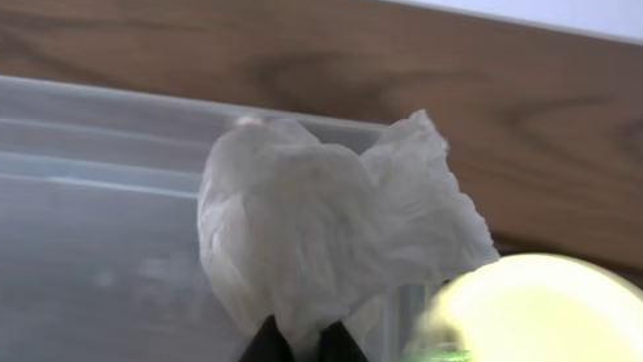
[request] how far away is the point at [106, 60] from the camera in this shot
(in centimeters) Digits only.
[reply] 31.3
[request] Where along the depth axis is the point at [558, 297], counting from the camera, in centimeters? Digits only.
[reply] 26.7
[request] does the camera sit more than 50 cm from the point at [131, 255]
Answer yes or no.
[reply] no
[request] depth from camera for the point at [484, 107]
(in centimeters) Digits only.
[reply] 34.1
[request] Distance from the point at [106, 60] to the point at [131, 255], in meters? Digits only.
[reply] 0.156
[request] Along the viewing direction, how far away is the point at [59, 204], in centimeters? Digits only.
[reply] 26.1
